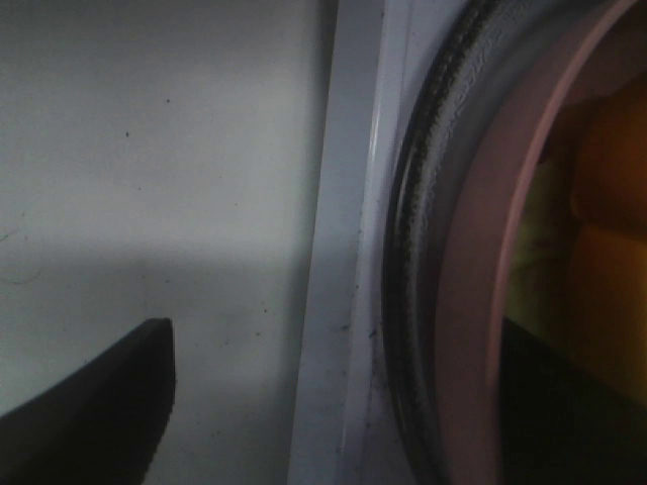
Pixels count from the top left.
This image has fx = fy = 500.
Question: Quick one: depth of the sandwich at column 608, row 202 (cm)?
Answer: 13 cm

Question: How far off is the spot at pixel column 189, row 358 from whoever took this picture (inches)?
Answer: 7 in

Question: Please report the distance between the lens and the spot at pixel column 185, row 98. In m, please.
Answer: 0.16 m

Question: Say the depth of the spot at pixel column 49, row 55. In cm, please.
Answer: 15 cm

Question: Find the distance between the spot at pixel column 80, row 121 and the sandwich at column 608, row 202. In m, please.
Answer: 0.15 m

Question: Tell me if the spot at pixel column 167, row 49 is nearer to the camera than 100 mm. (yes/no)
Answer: no

